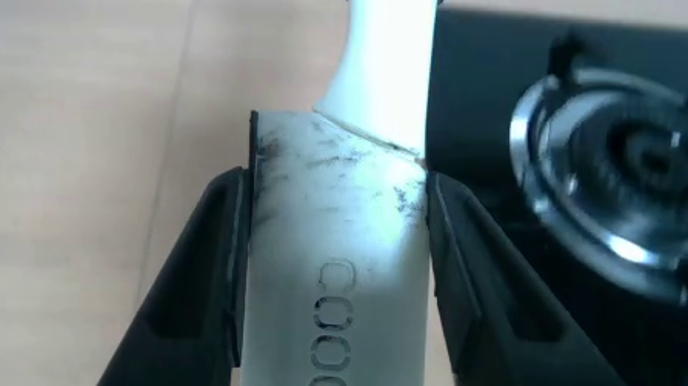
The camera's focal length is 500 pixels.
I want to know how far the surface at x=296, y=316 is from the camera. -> around 11.8 cm
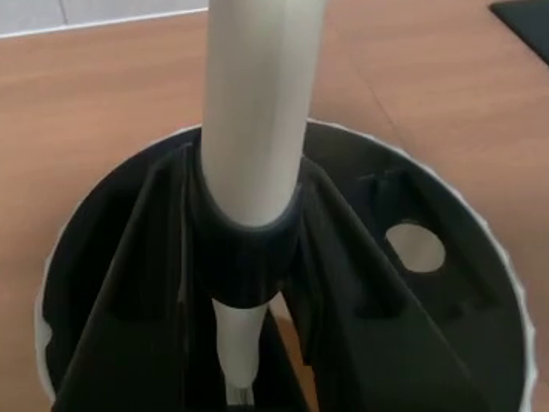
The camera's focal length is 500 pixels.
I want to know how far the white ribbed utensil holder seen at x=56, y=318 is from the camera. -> around 13.8 cm
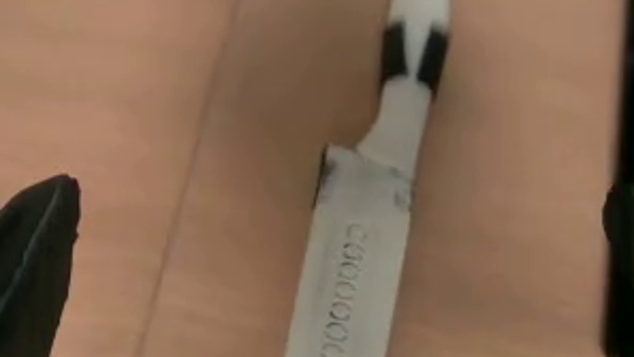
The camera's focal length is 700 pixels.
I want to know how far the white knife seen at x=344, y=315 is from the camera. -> around 30.6 cm
